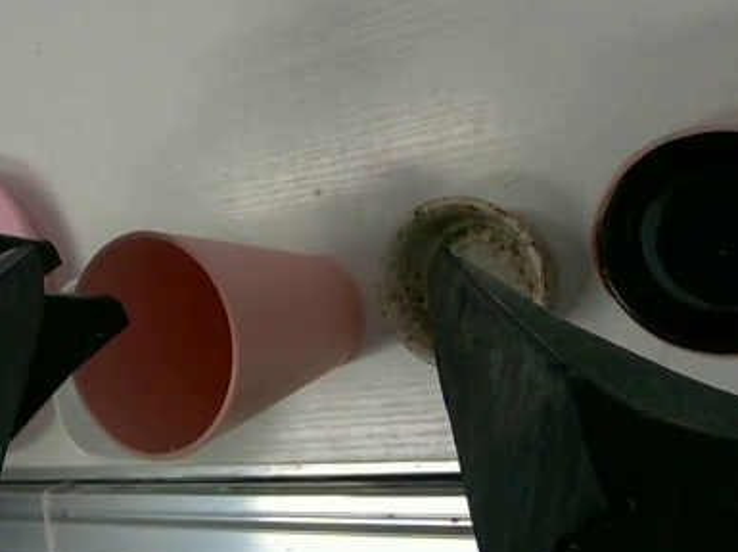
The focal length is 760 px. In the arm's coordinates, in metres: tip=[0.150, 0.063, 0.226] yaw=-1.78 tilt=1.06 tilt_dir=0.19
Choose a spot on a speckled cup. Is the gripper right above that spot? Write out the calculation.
Speckled cup: at (480, 232)
Going straight down, the gripper lands at: (533, 242)
Offset right in the picture ≈ -0.023 m
Offset up in the picture ≈ 0.004 m
Picture right, in the arm's axes = (cos(yaw), sin(yaw)) = (cos(-1.78), sin(-1.78)) = (-0.208, -0.978)
Picture up, in the arm's axes = (-sin(yaw), cos(yaw)) = (0.978, -0.208)
Move = offset right × picture right + offset up × picture up = -0.023 × (-0.208, -0.978) + 0.004 × (0.978, -0.208) = (0.009, 0.022) m
New position = tip + move = (0.150, 0.063) + (0.009, 0.022) = (0.159, 0.085) m
Distance to move = √(0.009² + 0.022²) = 0.024 m
Lined up (within 0.02 m)? 0.024 ≥ 0.02, so no
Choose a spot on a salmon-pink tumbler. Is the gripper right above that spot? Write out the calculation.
Salmon-pink tumbler: at (236, 324)
Going straight down, the gripper lands at: (533, 242)
Offset right in the picture ≈ -0.070 m
Offset up in the picture ≈ -0.027 m
Picture right, in the arm's axes = (cos(yaw), sin(yaw)) = (cos(-1.78), sin(-1.78)) = (-0.208, -0.978)
Picture up, in the arm's axes = (-sin(yaw), cos(yaw)) = (0.978, -0.208)
Move = offset right × picture right + offset up × picture up = -0.070 × (-0.208, -0.978) + (-0.027) × (0.978, -0.208) = (-0.012, 0.074) m
New position = tip + move = (0.150, 0.063) + (-0.012, 0.074) = (0.138, 0.137) m
Distance to move = √((-0.012)² + 0.074²) = 0.075 m
Lined up (within 0.02 m)? 0.075 ≥ 0.02, so no
